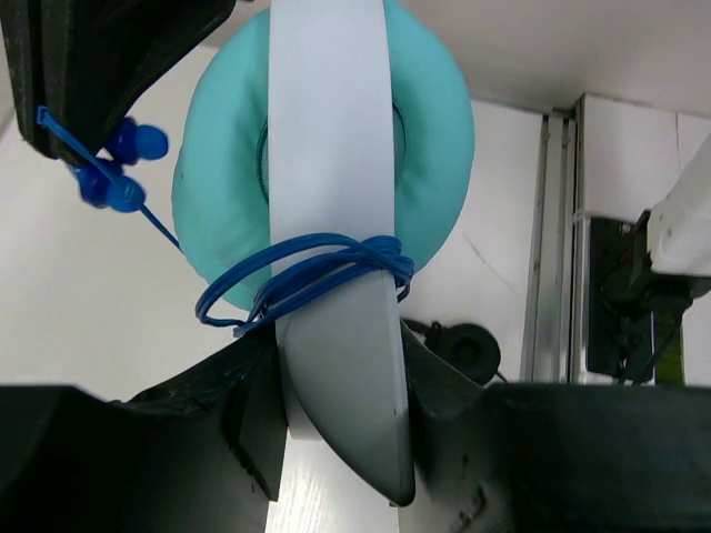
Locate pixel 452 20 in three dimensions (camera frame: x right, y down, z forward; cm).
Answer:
(12.7, -32.7, 56.6)

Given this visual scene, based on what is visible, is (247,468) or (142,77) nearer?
(247,468)

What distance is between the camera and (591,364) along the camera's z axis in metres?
0.490

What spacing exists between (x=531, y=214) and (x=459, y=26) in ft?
0.875

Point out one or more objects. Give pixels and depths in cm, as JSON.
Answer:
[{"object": "cup", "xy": [439, 122], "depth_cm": 12.1}, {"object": "pale headband", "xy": [331, 133], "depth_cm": 10.1}, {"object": "plug", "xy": [128, 195], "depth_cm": 14.4}]

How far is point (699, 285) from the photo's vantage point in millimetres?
386

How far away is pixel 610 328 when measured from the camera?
0.504 m

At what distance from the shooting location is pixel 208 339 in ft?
1.598

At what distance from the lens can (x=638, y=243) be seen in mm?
424

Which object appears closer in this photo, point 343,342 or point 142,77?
point 343,342

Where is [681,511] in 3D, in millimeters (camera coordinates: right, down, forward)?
(25, 19, 33)

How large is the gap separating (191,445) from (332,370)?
0.141 feet

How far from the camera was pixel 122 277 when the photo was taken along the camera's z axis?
0.505 m

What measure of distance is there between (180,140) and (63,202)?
16.2 cm

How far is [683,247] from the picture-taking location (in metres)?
0.352

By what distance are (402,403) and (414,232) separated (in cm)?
5.3

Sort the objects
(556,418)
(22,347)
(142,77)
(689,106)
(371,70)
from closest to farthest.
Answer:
(556,418) → (371,70) → (142,77) → (22,347) → (689,106)

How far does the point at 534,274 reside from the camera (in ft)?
1.758
